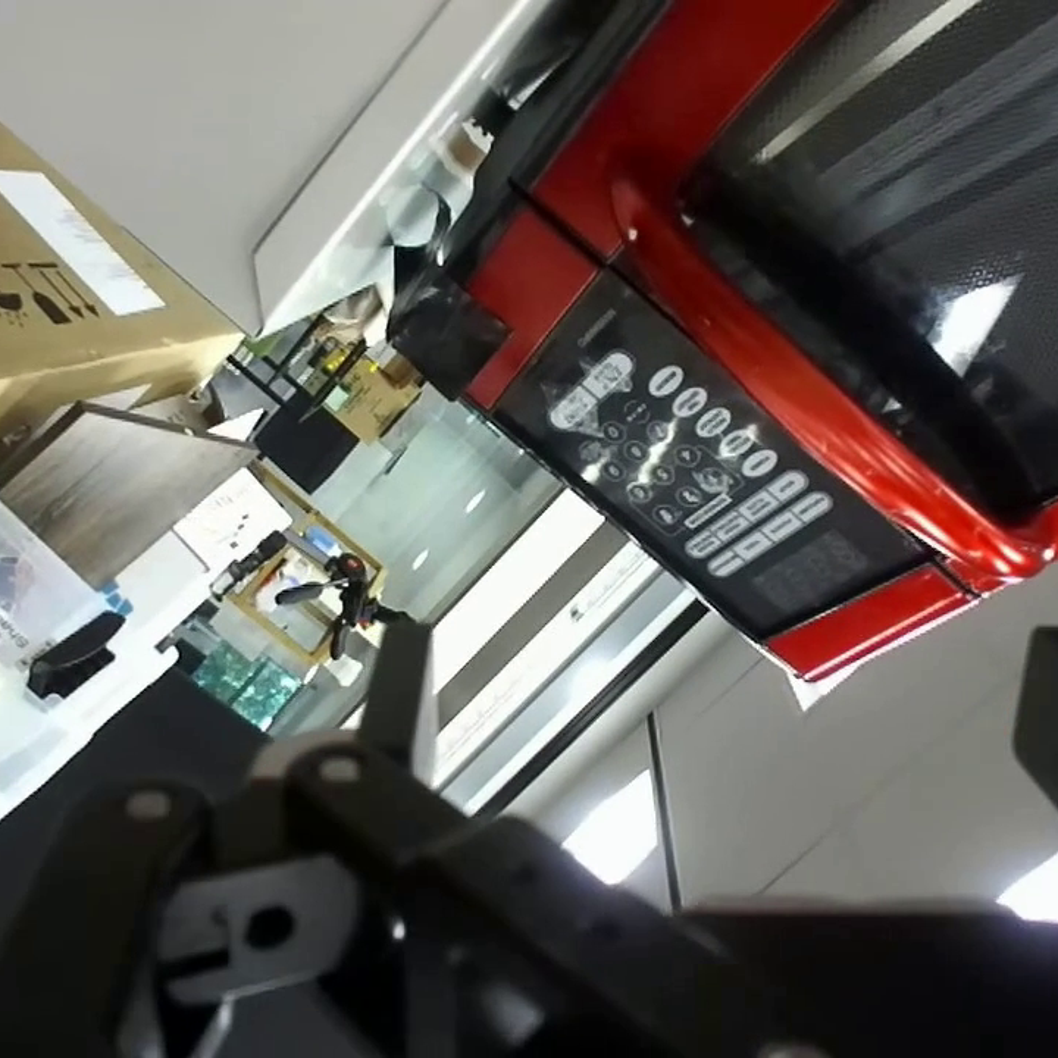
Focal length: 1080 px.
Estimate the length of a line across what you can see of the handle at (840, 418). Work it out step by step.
Physical span ≈ 19.9 cm
Opposite edges: (626, 238), (1026, 575)
Apparent span = √((1026 − 626)² + (575 − 238)²) = 523 px
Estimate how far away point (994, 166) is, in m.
0.35
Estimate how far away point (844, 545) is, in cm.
44.7
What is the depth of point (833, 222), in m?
0.37
